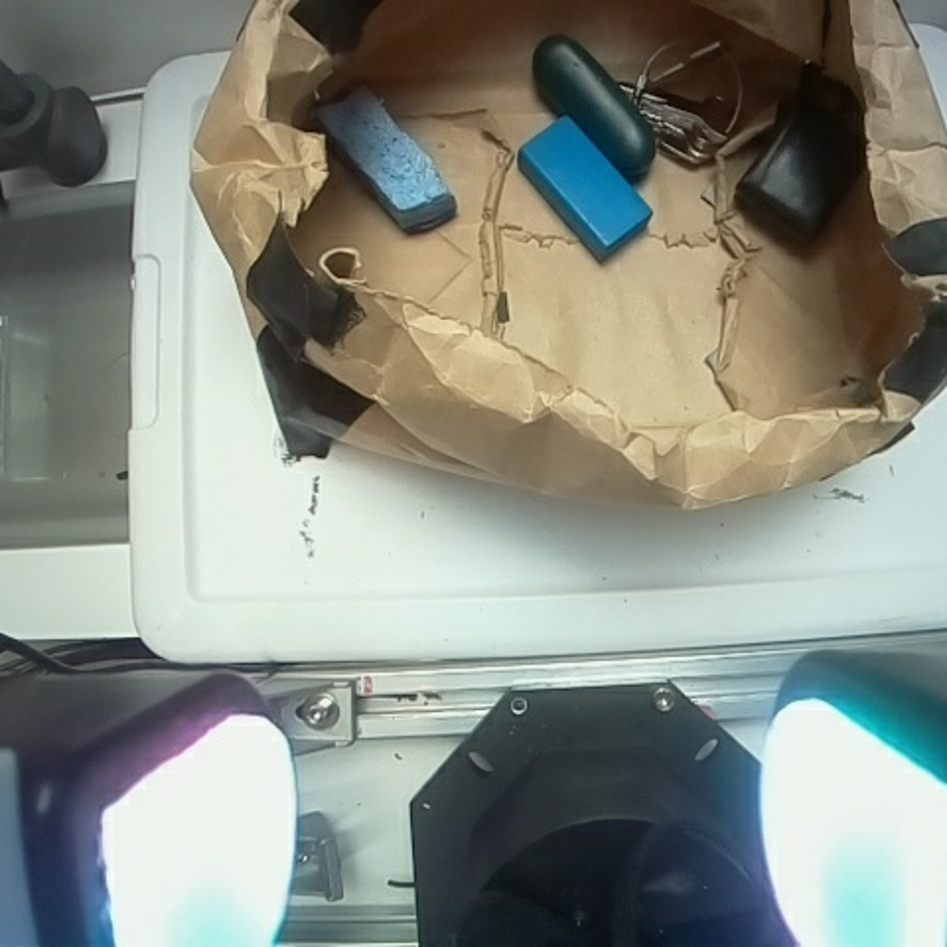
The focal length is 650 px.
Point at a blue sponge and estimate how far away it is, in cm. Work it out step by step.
Position in the image: (387, 158)
Opposite edges: (342, 102), (440, 223)
Size in the image = sqrt((440 - 342)^2 + (223 - 102)^2) = 156 px
Physical size: about 6.9 cm
Distance from the camera = focal length * physical size / size in the image = 650 * 6.9 / 156 = 28.8 cm
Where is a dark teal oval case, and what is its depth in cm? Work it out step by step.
Position in the image: (592, 77)
Opposite edges: (536, 47), (651, 161)
Size in the image = sqrt((651 - 536)^2 + (161 - 47)^2) = 162 px
Physical size: about 7.2 cm
Distance from the camera = focal length * physical size / size in the image = 650 * 7.2 / 162 = 28.9 cm
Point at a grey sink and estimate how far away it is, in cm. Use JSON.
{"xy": [8, 397], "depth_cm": 31.8}
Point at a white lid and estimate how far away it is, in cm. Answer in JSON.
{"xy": [581, 561], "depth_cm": 29.0}
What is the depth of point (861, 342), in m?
0.279
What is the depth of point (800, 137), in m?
0.273
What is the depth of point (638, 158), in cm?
28.4
